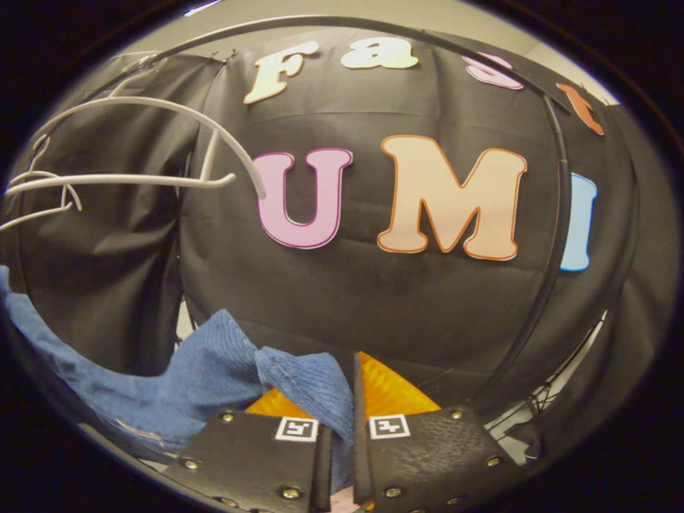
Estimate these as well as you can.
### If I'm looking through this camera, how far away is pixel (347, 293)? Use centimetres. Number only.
58.2

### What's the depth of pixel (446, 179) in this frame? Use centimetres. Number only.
44.3

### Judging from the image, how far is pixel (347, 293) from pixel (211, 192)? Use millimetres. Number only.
575

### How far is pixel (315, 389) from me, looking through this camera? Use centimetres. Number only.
9.0

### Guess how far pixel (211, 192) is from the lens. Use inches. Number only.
25.4

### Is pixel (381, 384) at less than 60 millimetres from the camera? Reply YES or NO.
NO

